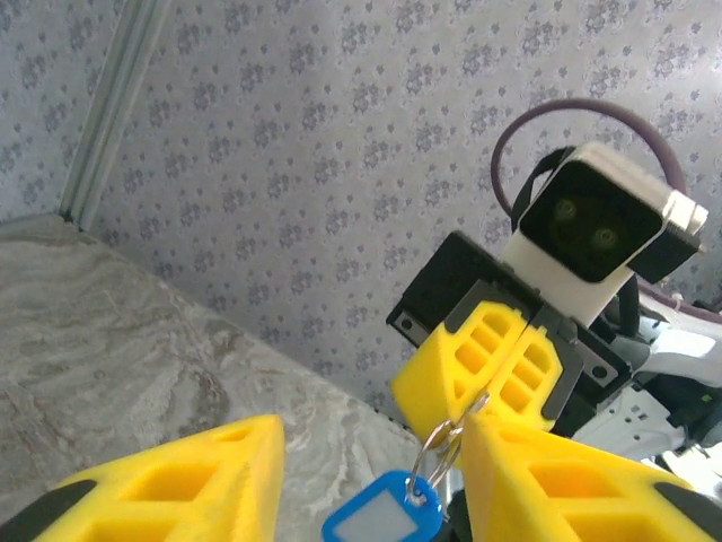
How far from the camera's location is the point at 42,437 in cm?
43.0

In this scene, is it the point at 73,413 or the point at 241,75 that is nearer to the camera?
the point at 73,413

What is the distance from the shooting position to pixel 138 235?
81.4 centimetres

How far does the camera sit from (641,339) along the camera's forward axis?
11.90 inches

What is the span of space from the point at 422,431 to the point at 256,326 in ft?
2.385

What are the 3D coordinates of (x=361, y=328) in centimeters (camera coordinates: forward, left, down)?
(80.3, 0.9, 10.2)

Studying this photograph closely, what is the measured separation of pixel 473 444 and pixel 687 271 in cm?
78.8

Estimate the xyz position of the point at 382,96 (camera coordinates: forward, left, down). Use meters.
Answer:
(0.683, -0.026, -0.271)

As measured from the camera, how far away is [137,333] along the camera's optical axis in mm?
612

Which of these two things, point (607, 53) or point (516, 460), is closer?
point (516, 460)

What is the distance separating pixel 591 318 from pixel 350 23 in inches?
24.23

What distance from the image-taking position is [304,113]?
70.7 centimetres

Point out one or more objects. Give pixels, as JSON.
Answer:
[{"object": "ring", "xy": [434, 453]}]

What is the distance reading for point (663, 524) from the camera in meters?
0.055

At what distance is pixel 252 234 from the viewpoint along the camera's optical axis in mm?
781

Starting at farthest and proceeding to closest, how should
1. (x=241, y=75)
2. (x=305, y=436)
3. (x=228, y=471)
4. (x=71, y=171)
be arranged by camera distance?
(x=71, y=171), (x=241, y=75), (x=305, y=436), (x=228, y=471)

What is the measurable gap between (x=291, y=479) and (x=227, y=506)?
54.0 cm

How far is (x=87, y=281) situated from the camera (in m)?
0.647
